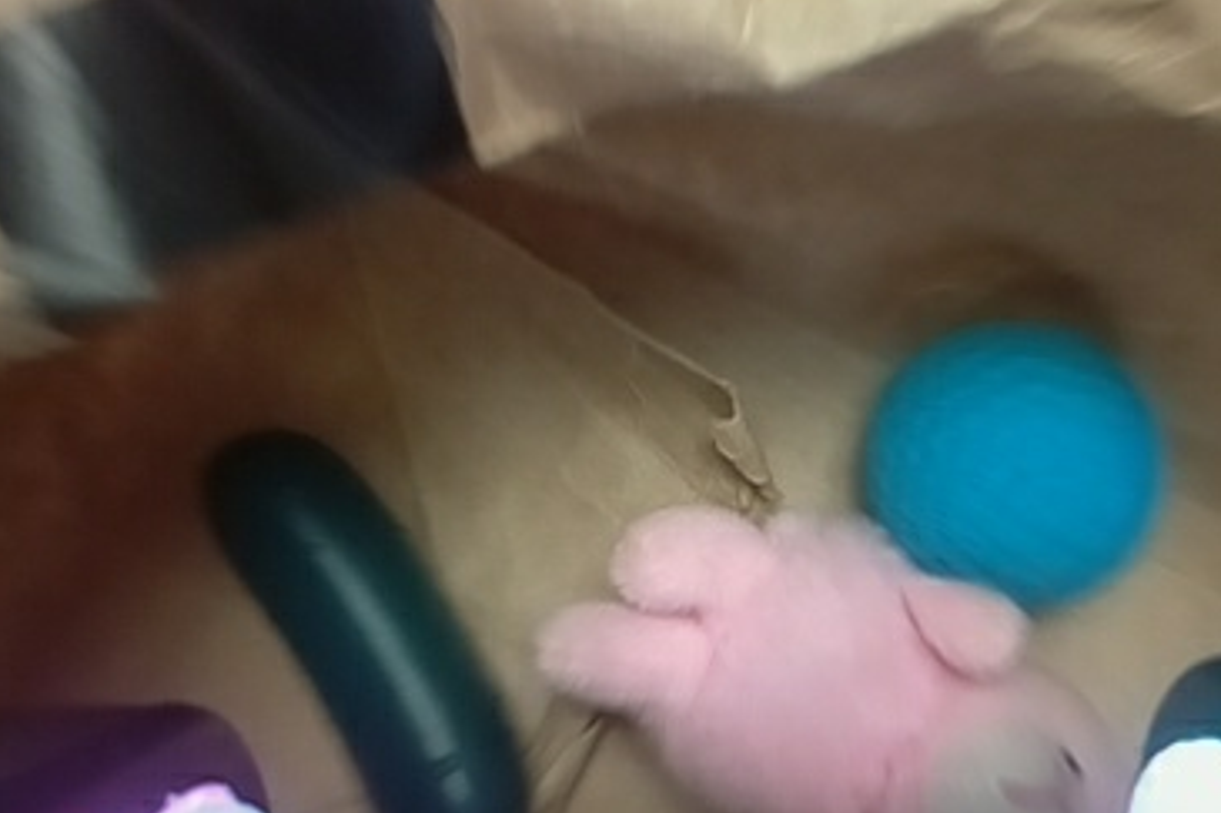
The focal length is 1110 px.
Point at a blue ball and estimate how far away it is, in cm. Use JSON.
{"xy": [1008, 453], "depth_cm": 14.2}
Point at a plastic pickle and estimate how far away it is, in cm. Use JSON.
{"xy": [369, 660], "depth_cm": 15.1}
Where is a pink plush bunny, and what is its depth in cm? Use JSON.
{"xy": [858, 707], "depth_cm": 13.8}
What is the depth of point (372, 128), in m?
0.09
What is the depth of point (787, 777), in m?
0.14
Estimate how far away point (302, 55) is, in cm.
8.4
